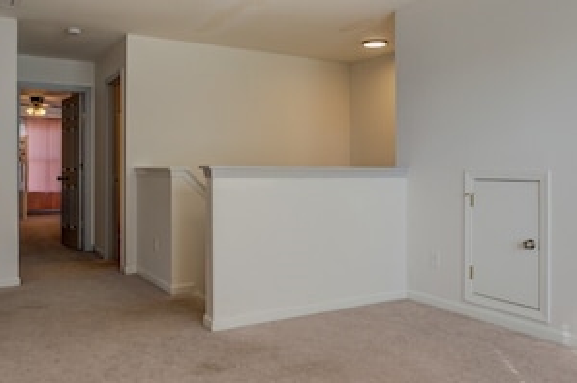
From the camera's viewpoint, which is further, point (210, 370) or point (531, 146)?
point (531, 146)

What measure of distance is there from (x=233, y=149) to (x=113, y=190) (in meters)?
1.42

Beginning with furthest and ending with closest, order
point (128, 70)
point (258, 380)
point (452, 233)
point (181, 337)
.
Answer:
point (128, 70) → point (452, 233) → point (181, 337) → point (258, 380)

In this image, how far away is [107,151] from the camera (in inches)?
243

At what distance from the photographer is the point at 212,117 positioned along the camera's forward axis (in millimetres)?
5505

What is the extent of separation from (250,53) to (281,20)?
1.25 metres

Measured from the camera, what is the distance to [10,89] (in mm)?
4545

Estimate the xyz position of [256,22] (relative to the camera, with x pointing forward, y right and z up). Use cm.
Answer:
(460, -29, 150)

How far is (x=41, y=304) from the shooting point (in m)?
4.06

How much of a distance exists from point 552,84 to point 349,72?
3.52 m

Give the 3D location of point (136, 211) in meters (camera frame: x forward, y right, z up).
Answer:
(5.18, -1.48, -0.18)

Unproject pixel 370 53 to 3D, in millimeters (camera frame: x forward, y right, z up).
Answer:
(5938, 922, 1577)

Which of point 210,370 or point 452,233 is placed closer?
point 210,370

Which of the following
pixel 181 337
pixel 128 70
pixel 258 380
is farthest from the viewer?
pixel 128 70

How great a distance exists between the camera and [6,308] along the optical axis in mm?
3952

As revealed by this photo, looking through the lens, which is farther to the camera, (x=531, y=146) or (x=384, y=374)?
(x=531, y=146)

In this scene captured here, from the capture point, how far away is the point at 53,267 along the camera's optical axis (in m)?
5.53

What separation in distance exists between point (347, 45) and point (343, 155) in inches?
59.3

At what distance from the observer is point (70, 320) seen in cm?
366

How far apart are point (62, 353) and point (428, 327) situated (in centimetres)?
221

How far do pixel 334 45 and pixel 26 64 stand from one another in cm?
351

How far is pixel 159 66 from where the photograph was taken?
5187 mm

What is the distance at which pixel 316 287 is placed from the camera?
3.87 m
